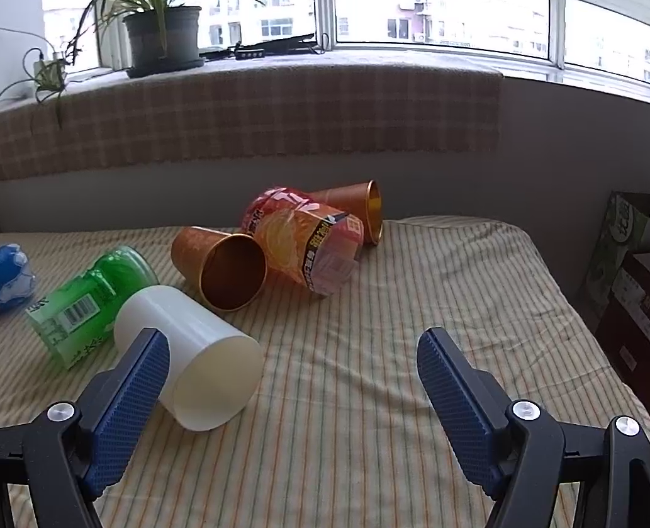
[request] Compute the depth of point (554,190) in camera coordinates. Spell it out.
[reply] fifty-nine centimetres
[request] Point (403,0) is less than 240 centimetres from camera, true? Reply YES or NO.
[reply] YES
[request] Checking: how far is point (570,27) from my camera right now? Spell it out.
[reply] one hundred six centimetres
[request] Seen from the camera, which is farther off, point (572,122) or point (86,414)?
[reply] point (572,122)
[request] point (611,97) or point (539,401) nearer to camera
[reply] point (539,401)
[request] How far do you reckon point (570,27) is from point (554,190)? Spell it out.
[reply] one hundred five centimetres
